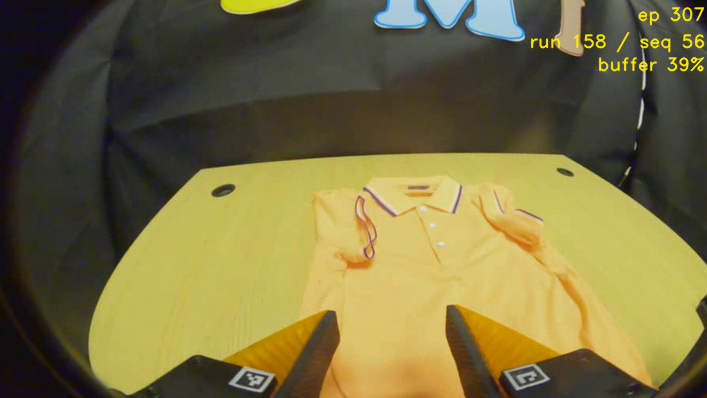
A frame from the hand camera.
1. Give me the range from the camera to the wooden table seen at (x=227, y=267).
31.0 centimeters
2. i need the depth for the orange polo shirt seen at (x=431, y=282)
26.7 centimeters
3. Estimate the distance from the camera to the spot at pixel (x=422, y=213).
39.3 centimeters
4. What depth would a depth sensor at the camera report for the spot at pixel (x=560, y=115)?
53.8 centimeters
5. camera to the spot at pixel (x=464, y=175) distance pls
51.7 centimeters
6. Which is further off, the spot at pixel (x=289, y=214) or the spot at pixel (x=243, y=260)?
the spot at pixel (x=289, y=214)
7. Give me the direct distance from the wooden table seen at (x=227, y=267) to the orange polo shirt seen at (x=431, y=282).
26.9 centimeters
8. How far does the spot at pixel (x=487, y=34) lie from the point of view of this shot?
43.2 centimeters
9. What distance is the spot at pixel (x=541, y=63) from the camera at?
45.1 centimeters
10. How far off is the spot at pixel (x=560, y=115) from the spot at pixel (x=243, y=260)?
89.2 centimeters
